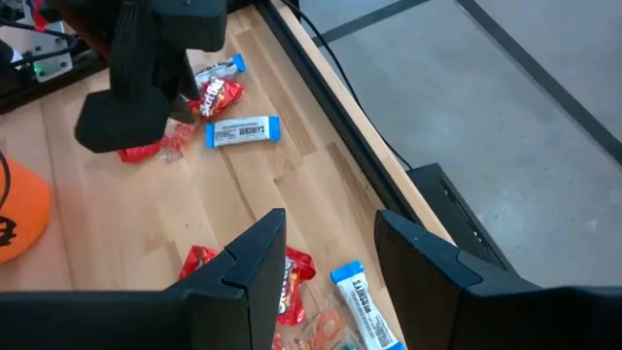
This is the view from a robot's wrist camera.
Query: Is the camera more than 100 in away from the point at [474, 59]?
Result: No.
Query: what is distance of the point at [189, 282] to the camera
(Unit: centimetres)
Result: 6.0 cm.
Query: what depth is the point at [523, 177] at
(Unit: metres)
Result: 1.212 m.
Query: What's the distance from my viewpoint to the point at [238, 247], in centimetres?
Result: 7.5 cm.
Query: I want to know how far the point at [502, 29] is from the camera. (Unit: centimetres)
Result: 150.1 cm.
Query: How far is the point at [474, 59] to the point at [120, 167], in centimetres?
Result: 153.8 cm.
